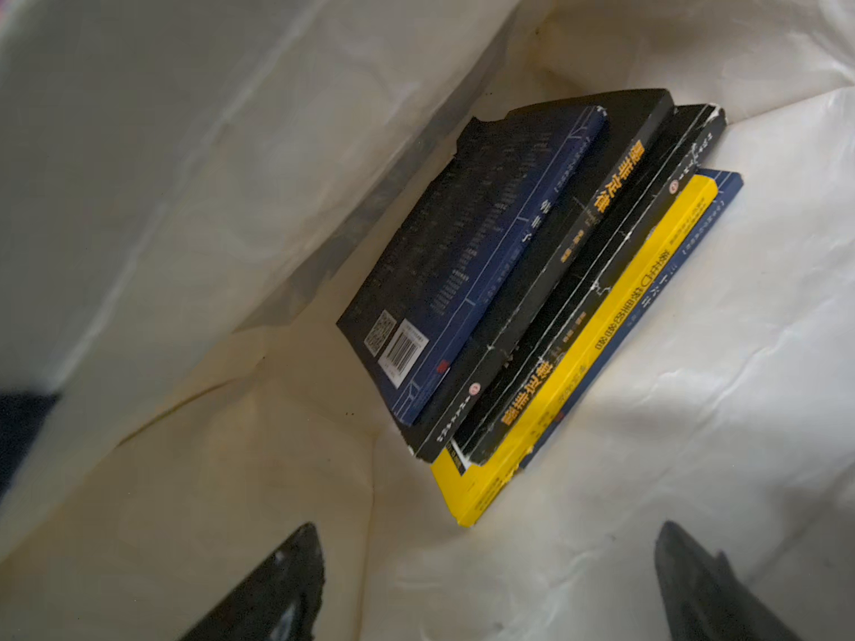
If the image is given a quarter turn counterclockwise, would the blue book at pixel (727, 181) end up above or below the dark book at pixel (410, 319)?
Above.
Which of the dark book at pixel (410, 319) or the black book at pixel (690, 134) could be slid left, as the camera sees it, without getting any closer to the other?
The dark book.
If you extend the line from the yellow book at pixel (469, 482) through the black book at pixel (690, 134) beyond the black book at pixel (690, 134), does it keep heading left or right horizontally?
Right.
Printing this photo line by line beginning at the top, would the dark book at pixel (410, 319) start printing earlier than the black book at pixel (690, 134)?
No.
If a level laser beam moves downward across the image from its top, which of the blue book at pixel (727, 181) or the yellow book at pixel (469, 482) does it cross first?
The blue book.
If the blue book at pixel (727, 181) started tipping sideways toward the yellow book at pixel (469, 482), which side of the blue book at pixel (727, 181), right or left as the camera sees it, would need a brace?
Left.
